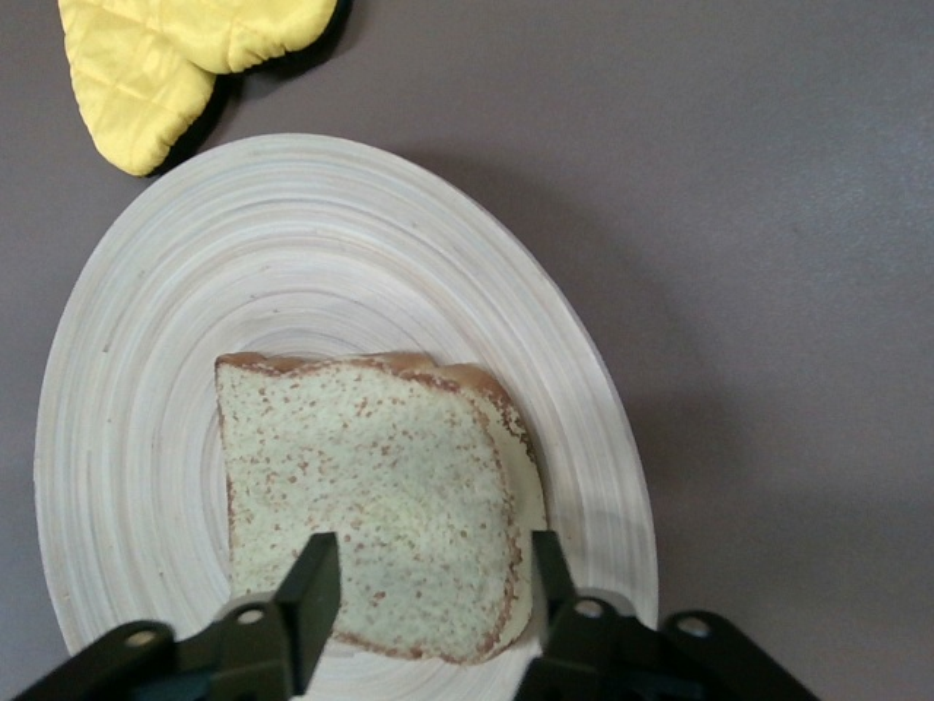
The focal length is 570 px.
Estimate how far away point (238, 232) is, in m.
0.236
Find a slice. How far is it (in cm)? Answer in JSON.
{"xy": [394, 451], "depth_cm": 20.1}
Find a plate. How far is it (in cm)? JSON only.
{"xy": [302, 244], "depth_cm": 22.6}
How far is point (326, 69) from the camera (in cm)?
25.2
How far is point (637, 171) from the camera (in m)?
0.199
